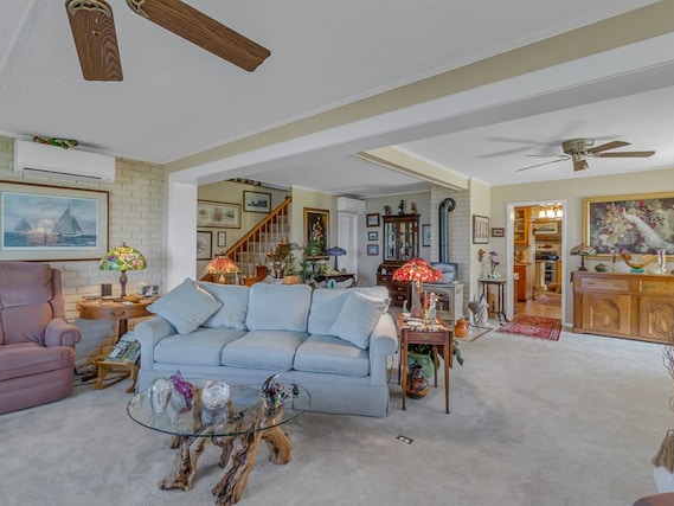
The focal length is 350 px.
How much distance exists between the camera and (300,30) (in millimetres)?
1852

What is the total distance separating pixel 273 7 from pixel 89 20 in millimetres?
780

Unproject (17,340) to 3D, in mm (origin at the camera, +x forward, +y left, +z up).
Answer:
(3105, 2917, -799)

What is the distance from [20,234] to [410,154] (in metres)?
4.42

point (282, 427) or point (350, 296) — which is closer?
point (282, 427)

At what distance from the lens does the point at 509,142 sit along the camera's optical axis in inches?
158

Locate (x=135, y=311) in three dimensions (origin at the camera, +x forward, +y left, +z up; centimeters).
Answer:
(348, 203, -58)

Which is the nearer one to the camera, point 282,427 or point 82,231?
point 282,427

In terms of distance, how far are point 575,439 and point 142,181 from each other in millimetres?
5045

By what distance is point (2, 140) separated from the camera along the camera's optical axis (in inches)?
134

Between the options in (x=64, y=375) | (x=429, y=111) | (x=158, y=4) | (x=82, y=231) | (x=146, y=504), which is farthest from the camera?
(x=82, y=231)

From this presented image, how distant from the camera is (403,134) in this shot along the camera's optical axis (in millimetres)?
2605

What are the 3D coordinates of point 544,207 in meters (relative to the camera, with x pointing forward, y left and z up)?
(9.26, -5.26, 1.15)

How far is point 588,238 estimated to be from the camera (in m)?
5.90

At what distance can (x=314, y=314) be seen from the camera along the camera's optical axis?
3359 millimetres

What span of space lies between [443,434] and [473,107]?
217 cm

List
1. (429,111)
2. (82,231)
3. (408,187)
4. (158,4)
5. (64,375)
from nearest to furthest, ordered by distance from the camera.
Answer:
(158,4), (429,111), (64,375), (82,231), (408,187)

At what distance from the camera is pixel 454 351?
3.07 meters

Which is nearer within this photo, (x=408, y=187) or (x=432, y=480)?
(x=432, y=480)

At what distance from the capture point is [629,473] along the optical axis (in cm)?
213

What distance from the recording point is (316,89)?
253 cm

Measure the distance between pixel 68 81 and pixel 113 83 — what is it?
1.01 feet

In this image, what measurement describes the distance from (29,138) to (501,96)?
433 centimetres
